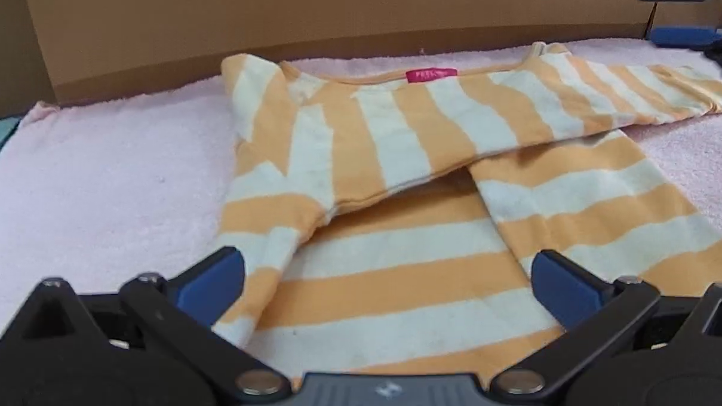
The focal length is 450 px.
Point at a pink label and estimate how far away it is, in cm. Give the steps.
Position in the image: (426, 74)
Opposite edges: (406, 77), (457, 70)
Size in pixels = √((457 − 406)² + (77 − 70)²) = 51 px
Real size ≈ 4.1 cm
Distance = focal length × real size / size in pixels = 450 × 4.1 / 51 = 36.2 cm
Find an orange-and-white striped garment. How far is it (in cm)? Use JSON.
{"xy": [390, 211], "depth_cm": 22.6}
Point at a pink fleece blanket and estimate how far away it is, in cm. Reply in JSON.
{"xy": [98, 195], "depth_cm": 23.6}
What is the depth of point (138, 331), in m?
0.08
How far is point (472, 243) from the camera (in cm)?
20.5
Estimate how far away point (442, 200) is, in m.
0.23
